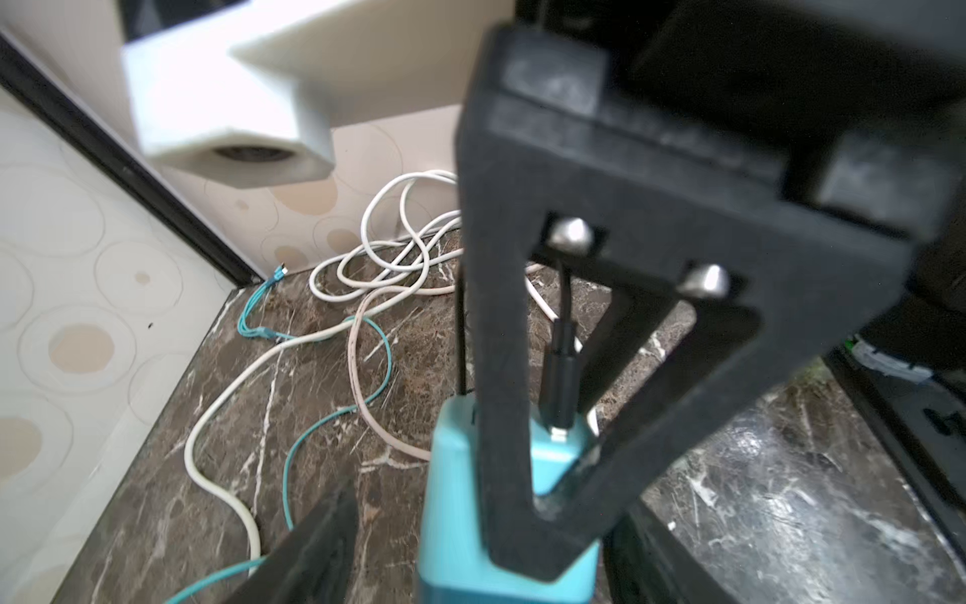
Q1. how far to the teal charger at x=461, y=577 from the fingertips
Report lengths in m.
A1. Distance is 0.022m.

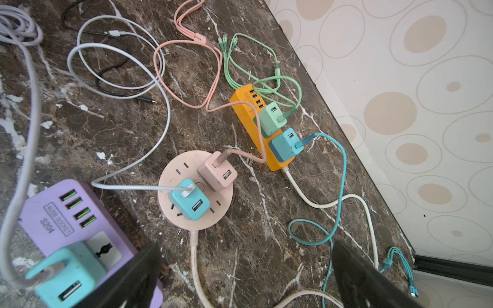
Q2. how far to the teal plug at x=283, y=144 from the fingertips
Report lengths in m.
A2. Distance is 0.204m.

